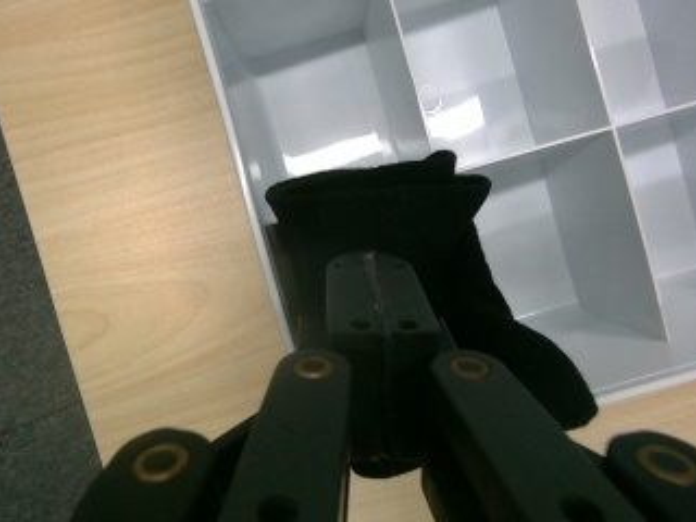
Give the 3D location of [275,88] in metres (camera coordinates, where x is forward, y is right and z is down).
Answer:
(0.211, -0.033, -0.078)

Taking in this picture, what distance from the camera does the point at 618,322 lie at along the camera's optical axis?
193mm

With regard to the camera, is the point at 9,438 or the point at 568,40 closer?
the point at 568,40

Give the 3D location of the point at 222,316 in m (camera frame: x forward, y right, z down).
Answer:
(0.214, -0.058, 0.025)

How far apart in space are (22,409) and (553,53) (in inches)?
40.67

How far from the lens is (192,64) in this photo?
0.209 metres

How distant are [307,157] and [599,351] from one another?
140mm

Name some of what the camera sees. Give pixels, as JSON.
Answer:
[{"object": "black cloth", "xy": [425, 233]}]

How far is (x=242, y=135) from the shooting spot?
0.145 m

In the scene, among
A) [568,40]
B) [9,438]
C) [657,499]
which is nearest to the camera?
[657,499]

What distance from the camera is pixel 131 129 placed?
0.684ft

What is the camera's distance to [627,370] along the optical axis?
0.509ft

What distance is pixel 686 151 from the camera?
0.711ft

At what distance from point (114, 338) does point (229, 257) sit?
65 mm

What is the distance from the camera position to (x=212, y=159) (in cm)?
21.1

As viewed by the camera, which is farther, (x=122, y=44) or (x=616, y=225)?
(x=122, y=44)

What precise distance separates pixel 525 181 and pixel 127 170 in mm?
181

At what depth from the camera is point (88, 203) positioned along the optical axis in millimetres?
208
